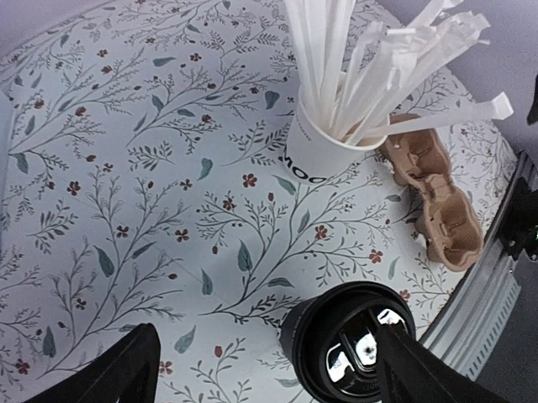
(1) Compared with the jaws, is the white paper cup seen at (314, 157) on the left or the right? Use a full sentence.
Solution: From the hand's current position, the white paper cup seen at (314, 157) is to the right.
(2) From the fingertips, how far forward (along the gripper axis) is the white paper cup seen at (314, 157)? Answer in cm. Use a full sentence.
Solution: The fingertips would come level with the white paper cup seen at (314, 157) after a forward move of 18.5 cm.
